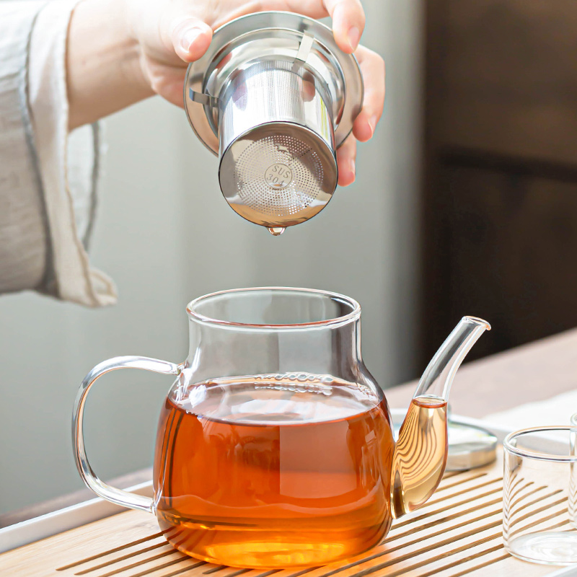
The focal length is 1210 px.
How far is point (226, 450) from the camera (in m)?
0.485
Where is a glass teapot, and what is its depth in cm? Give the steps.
Position in the image: (283, 432)
Endpoints: (78, 464), (445, 406)
Size in the image = √((445 - 78)² + (464 - 406)²) = 372 px
True size ≈ 15.4 cm
Distance = focal length · true size / size in the image = 1210 · 15.4 / 372 = 50.1 cm
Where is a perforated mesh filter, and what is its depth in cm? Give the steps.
Position in the image: (278, 174)
Endpoints: (220, 179), (335, 169)
Size in the image = √((335 - 220)² + (179 - 169)²) = 115 px
True size ≈ 4.9 cm
Distance = focal length · true size / size in the image = 1210 · 4.9 / 115 = 51.6 cm
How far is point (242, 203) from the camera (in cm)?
51.4
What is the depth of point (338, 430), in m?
0.491
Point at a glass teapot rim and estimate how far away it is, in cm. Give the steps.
Position in the image: (275, 327)
Endpoints: (186, 309), (359, 309)
Size in the image = 359 - 186 = 173 px
True size ≈ 7.3 cm
Distance = focal length · true size / size in the image = 1210 · 7.3 / 173 = 51.1 cm
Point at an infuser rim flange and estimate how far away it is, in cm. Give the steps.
Position in the image: (271, 24)
Endpoints: (186, 76), (358, 63)
Size in the image = √((358 - 186)² + (76 - 63)²) = 172 px
True size ≈ 7.7 cm
Distance = focal length · true size / size in the image = 1210 · 7.7 / 172 = 54.2 cm
